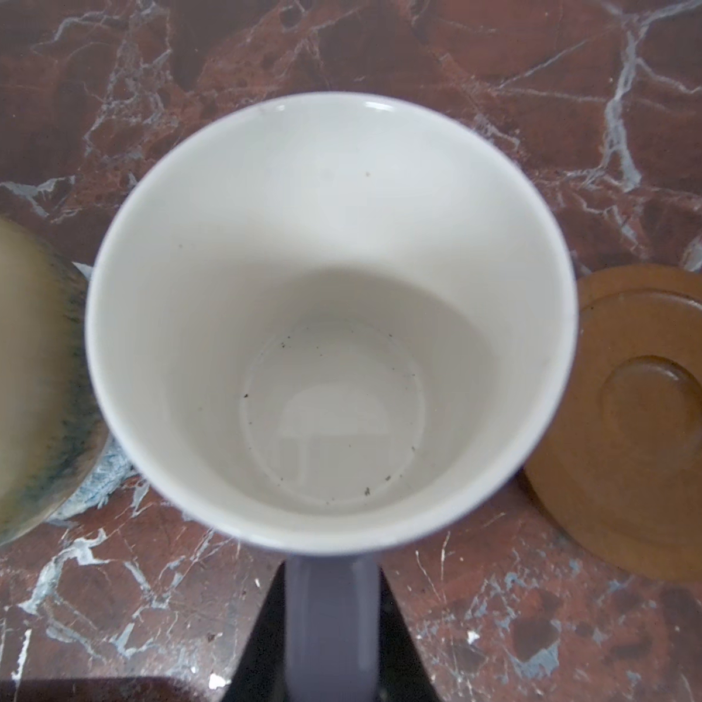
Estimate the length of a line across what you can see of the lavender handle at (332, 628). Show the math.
Real size: about 1.5 cm
Opposite edges: (285, 628), (378, 628)
Size in pixels = 378 - 285 = 93 px
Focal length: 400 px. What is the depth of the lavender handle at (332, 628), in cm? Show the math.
Depth = focal length * real size / size in pixels = 400 * 1.5 / 93 = 6.5 cm
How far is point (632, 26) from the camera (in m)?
0.187
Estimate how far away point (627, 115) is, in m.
0.180
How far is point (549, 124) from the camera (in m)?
0.181
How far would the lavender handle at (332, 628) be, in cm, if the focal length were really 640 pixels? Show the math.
Depth = focal length * real size / size in pixels = 640 * 1.5 / 93 = 10.3 cm
